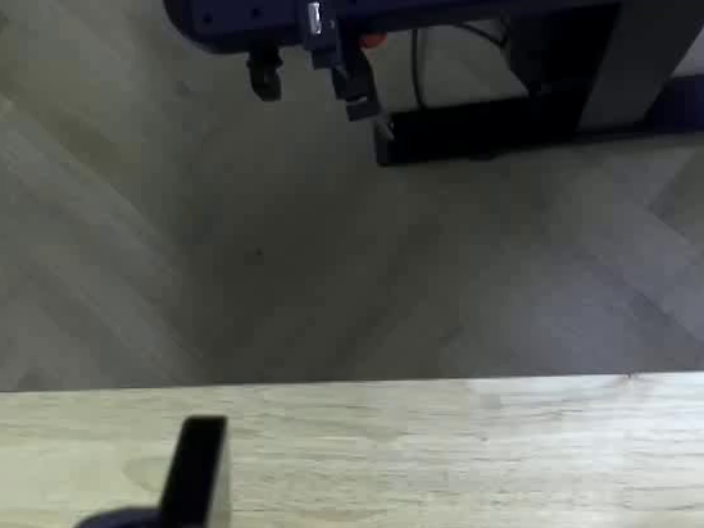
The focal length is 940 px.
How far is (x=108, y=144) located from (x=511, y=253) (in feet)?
2.031

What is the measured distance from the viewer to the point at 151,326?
1381mm

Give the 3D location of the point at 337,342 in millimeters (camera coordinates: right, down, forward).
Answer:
(-21, 113, 1337)

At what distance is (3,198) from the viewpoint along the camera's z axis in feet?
4.728

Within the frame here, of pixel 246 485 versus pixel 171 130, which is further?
pixel 171 130

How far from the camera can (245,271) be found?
1.369m

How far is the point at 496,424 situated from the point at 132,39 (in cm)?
102.5

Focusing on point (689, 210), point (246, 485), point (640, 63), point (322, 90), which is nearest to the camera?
point (246, 485)

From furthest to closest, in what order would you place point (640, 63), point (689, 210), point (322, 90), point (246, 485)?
point (322, 90) → point (689, 210) → point (640, 63) → point (246, 485)

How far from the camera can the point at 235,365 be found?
1356 millimetres

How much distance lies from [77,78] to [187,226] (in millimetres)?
290

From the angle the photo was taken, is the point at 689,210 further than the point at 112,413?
Yes

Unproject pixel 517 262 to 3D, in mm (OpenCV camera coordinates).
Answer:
(227, -1, 1314)

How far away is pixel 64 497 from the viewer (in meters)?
0.639

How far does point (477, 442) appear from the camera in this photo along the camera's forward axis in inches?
24.29

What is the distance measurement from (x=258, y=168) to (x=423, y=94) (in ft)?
0.849

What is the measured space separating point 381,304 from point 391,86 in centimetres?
30.9

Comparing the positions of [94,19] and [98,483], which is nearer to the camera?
[98,483]

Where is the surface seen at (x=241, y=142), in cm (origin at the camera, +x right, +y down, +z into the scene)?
(-16.3, -17.6, 139.2)

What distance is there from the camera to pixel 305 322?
1.348m

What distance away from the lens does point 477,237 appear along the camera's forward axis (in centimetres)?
132.6

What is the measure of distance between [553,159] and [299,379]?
0.468m

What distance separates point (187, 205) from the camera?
139.4cm
